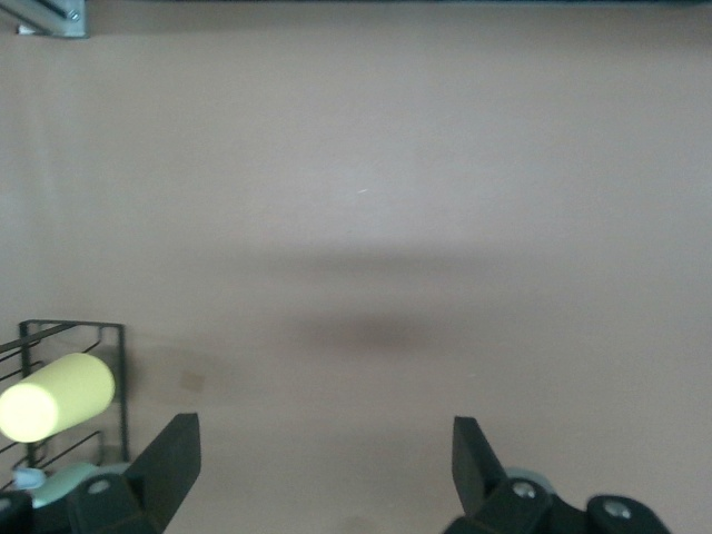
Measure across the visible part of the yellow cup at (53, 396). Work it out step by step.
Physical size: about 6.4 cm
Opposite edges: (40, 369), (69, 427)
Apparent size = sqrt((69 - 40)^2 + (427 - 369)^2) = 65 px
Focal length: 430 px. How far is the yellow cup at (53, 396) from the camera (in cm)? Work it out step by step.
Depth = focal length * physical size / apparent size = 430 * 6.4 / 65 = 42.3 cm
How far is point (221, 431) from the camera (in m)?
0.556
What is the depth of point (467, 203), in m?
0.504
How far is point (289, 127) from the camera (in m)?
0.504
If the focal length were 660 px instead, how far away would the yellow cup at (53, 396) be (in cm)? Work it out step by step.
Depth = focal length * physical size / apparent size = 660 * 6.4 / 65 = 65.0 cm
